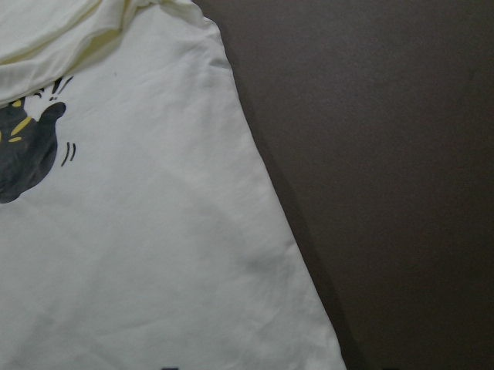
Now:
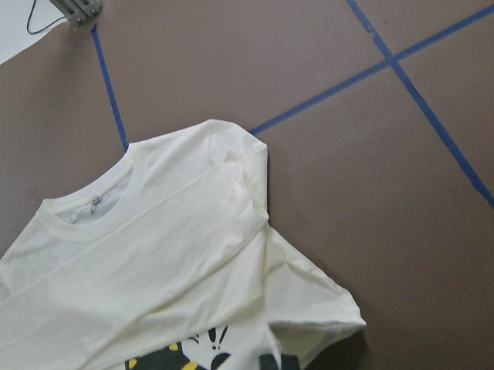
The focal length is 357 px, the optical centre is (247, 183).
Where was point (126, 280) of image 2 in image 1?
out of view
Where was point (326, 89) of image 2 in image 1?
out of view
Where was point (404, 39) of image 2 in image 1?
out of view
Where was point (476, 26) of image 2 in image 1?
out of view
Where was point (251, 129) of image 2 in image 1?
out of view
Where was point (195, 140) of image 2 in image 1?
out of view
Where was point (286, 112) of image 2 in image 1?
out of view
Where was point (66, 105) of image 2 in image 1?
out of view
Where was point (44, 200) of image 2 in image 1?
out of view
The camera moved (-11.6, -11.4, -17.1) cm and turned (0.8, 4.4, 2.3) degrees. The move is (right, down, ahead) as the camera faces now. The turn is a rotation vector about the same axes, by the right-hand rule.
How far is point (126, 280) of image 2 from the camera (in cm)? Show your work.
In image 1: out of view, so can't triangulate
Depth ≈ 48.3 cm
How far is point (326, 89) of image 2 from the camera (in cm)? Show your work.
In image 1: out of view, so can't triangulate
Depth ≈ 48.6 cm
